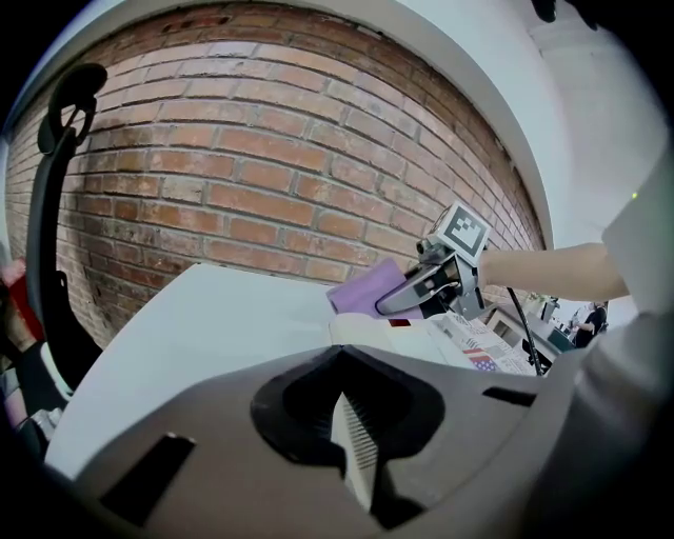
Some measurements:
Q1. Does the gap between the lens and the cloth located at <365, 292> exceed 11cm?
A1. yes

Q2. What's the camera depth reading for the spot at <260, 170> (cm)?
A2. about 27.1cm

Q3. Please estimate how far the phone located at <399, 323> lies from the spot at <288, 245>. I need it in cm.
A3. about 27.6cm

Q4. Check whether the distance from the camera to the spot at <324, 245> exceeds 91cm.
A4. no

Q5. What distance is the phone located at <399, 323> from the camera at (cm)?
A5. about 19.9cm

Q6. Let me know the depth of the spot at <288, 245>. I need it in cm.
A6. about 34.8cm

Q7. How far from the camera would you say the spot at <457, 301> is (cm)?
A7. about 19.5cm

Q8. Based on this photo, what's the distance between the spot at <219, 353> and the cloth located at <365, 292> (cm)?
A8. about 20.9cm

